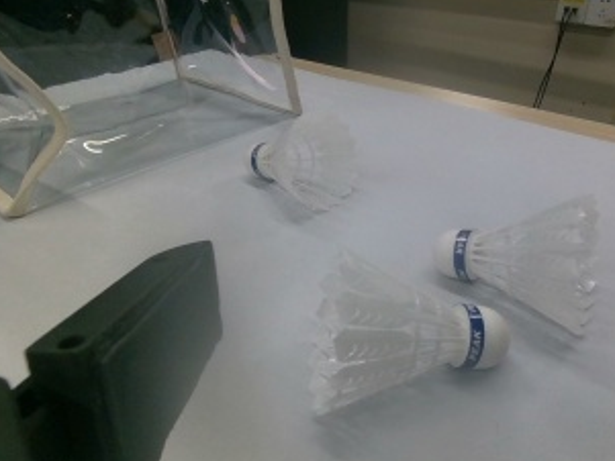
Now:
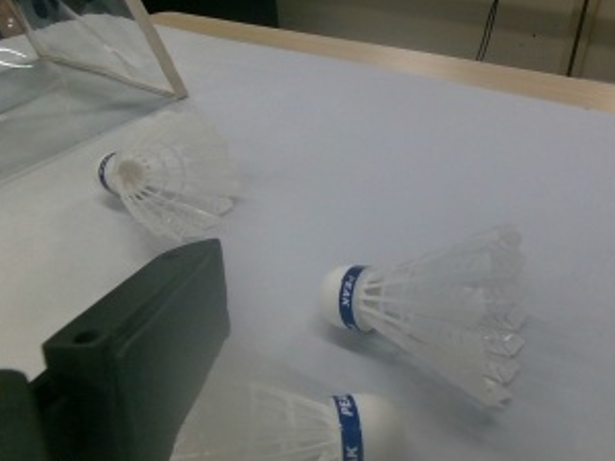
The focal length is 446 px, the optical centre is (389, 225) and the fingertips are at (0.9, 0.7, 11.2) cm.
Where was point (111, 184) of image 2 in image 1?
[260, 165]
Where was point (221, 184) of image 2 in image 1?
[343, 174]
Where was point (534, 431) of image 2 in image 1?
[605, 357]
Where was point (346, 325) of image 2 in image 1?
[457, 272]
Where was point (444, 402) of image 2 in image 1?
[533, 333]
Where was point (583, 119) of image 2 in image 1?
out of view
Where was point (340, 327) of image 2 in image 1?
[449, 276]
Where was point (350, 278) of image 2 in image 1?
[463, 234]
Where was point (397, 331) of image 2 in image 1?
[498, 277]
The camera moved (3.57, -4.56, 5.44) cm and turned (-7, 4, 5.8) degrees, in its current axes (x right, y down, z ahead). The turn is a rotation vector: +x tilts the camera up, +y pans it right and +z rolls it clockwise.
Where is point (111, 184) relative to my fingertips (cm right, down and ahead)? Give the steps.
Same point in image 1: (260, 165)
Lens distortion: small
Without the rotation = (260, 165) rotated by (7, -4, -5.8) degrees = (214, 122)
Disparity in x = 214 - 111 = 103 px
Pixels from centre = 214 - 389 = -175 px
Depth = (focal length * move right - pixels from centre * move ahead) / disparity = (446 * 3.57 - (-175) * 5.44) / 103 = (1592.22 - (-952)) / 103 = 2544.22 / 103 = 24.7 cm
Right of the camera ≈ -15.6 cm
Down from the camera ≈ -2.3 cm
From the fingertips = (right, down, depth) - fingertips = (-15.6, -2.3, 24.7) - (0.9, 0.7, 11.2) = (-16.5, -3.0, 13.5) cm
Is that point where the fingertips would close? no
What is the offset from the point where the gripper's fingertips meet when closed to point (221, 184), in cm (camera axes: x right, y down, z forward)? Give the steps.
Same point in image 1: (343, 174)
Lens distortion: small
Without the rotation = (343, 174) rotated by (7, -4, -5.8) degrees = (302, 124)
Disparity in x = 302 - 221 = 81 px
Pixels from centre = 302 - 389 = -87 px
Depth = (focal length * move right - pixels from centre * move ahead) / disparity = (446 * 3.57 - (-87) * 5.44) / 81 = (1592.22 - (-473.28)) / 81 = 2065.5 / 81 = 25.5 cm
Right of the camera = (x - centre x) * depth / focal length = (221 - 389) * 25.5 / 446 = -9.6 cm
Down from the camera = (y - centre y) * depth / focal length = (184 - 225) * 25.5 / 446 = -2.3 cm
From the fingertips = (right, down, depth) - fingertips = (-9.6, -2.3, 25.5) - (0.9, 0.7, 11.2) = (-10.5, -3.0, 14.3) cm
Is that point where the fingertips would close? no
